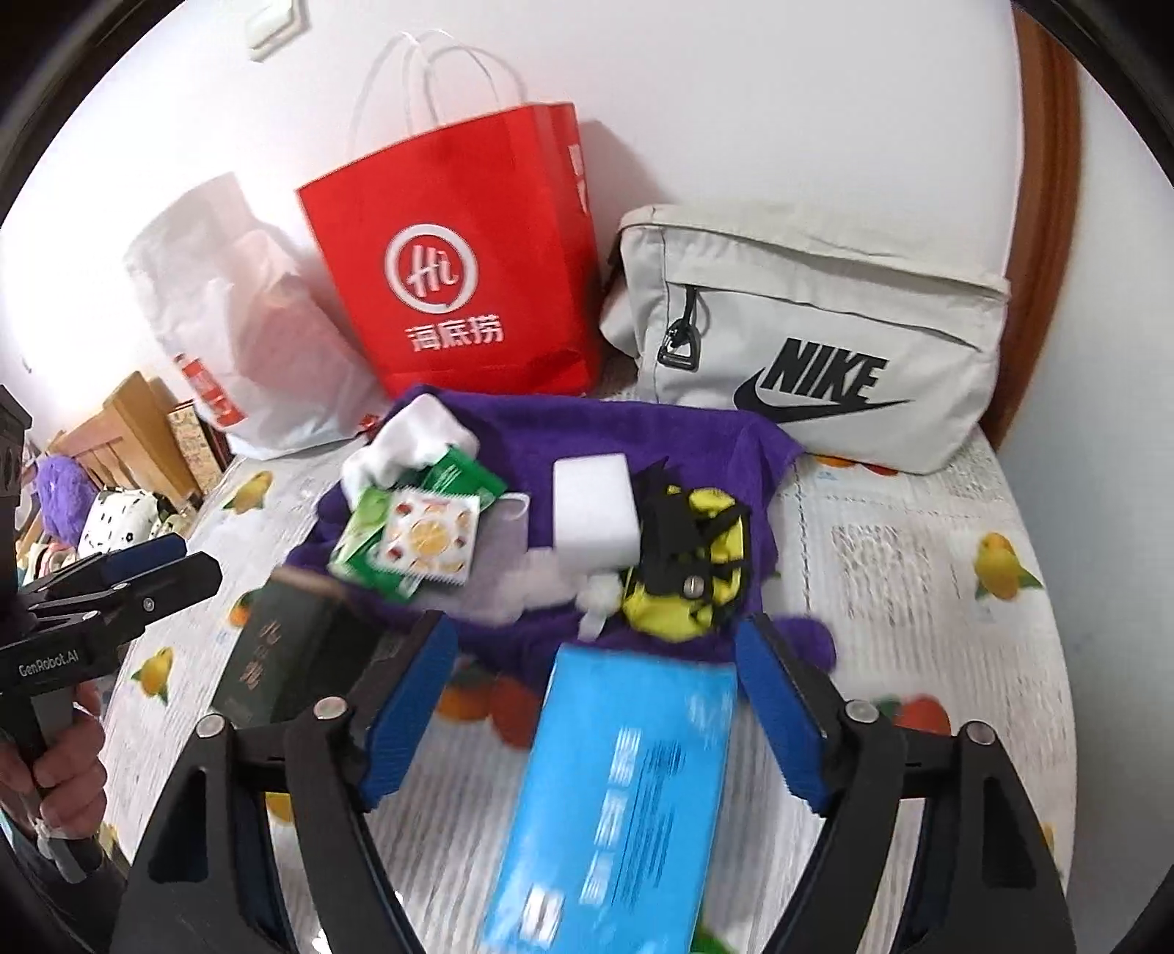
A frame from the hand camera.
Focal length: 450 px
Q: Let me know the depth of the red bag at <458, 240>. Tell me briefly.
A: 0.302 meters or so.
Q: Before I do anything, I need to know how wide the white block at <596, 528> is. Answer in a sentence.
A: It measures about 0.053 meters.
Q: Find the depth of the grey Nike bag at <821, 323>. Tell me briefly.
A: Estimated at 0.276 meters.
